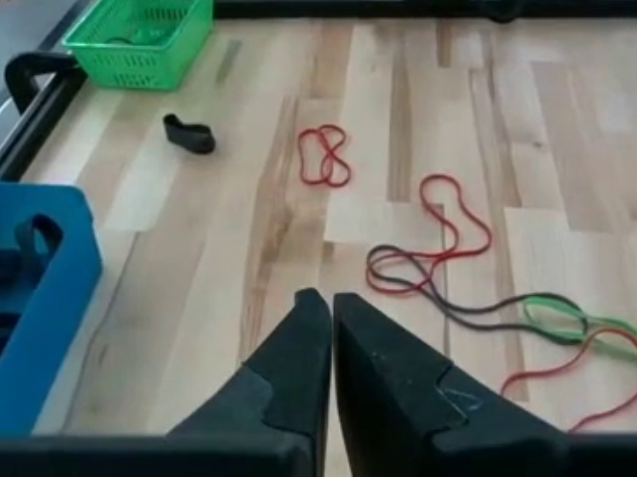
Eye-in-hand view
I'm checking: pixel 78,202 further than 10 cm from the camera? yes
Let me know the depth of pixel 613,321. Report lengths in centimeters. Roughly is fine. Its depth is about 37 cm.
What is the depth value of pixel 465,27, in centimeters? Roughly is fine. 60 cm or so.
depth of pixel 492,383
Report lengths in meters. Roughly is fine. 0.34 m, roughly.
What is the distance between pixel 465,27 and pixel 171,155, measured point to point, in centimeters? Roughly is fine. Just about 34 cm.
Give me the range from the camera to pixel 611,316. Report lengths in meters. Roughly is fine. Its depth is about 0.37 m.
